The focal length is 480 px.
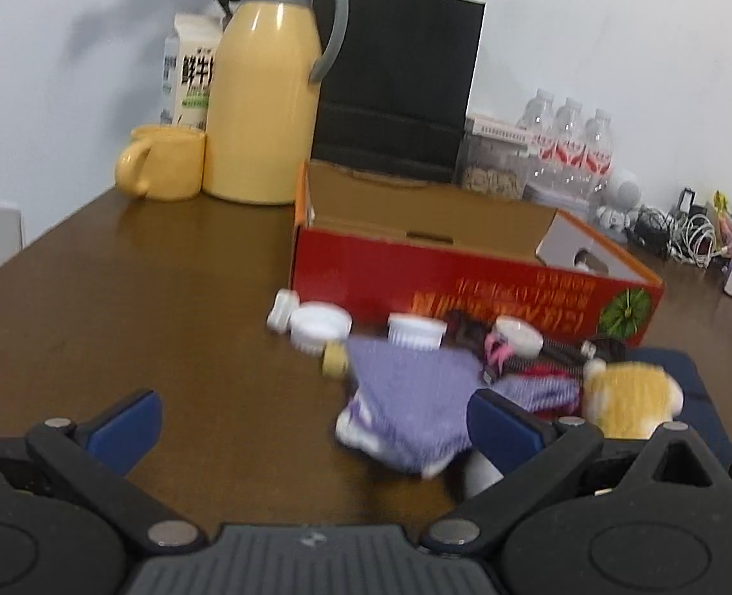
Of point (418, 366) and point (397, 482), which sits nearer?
point (397, 482)

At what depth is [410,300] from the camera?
34.5 cm

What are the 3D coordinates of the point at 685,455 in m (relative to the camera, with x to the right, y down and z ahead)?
(0.067, 0.033, 0.080)

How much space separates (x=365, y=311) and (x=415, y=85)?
448 mm

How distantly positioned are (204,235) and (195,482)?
1.013 ft

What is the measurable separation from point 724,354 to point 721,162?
652 mm

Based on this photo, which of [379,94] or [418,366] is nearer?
[418,366]

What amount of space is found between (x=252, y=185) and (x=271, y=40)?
17.6 cm

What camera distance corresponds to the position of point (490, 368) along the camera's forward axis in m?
0.309

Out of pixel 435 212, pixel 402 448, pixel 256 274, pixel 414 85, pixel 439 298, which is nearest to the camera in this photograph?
pixel 402 448

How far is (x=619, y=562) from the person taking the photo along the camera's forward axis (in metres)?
0.051

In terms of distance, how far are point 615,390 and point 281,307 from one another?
0.212 metres

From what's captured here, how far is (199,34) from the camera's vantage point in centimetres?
54.6

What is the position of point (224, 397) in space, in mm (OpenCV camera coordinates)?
(-78, 56, 255)

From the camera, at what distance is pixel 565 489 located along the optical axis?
7.9cm

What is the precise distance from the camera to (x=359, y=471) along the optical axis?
0.228 meters

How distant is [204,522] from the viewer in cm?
18.0

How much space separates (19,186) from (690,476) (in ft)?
3.479

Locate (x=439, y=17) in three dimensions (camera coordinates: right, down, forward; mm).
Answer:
(116, -402, 608)

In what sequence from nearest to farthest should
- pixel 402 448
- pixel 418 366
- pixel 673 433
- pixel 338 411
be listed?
pixel 673 433
pixel 402 448
pixel 338 411
pixel 418 366

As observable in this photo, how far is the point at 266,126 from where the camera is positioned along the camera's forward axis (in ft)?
1.730

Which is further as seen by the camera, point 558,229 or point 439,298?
point 558,229

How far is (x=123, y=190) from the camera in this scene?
0.473m
